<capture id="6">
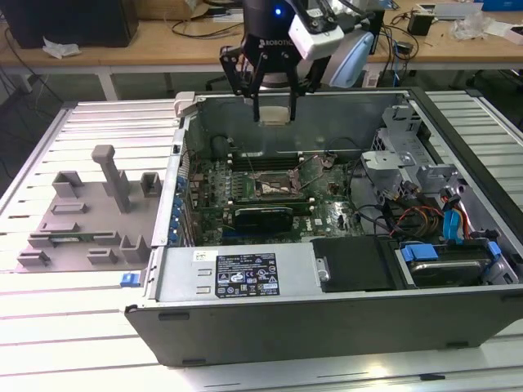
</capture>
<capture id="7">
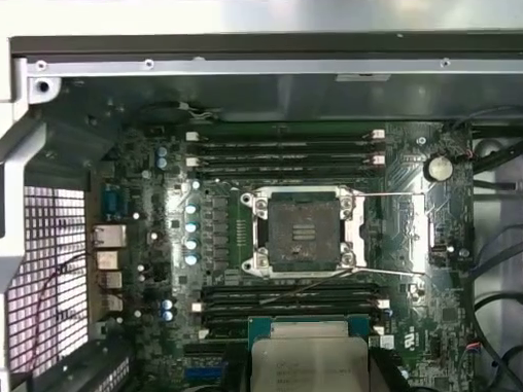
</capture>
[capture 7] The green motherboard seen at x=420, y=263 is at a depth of 33.3cm.
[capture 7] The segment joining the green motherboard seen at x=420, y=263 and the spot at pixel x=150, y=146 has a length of 24.6cm.
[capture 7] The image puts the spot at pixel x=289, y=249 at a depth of 33.5cm.
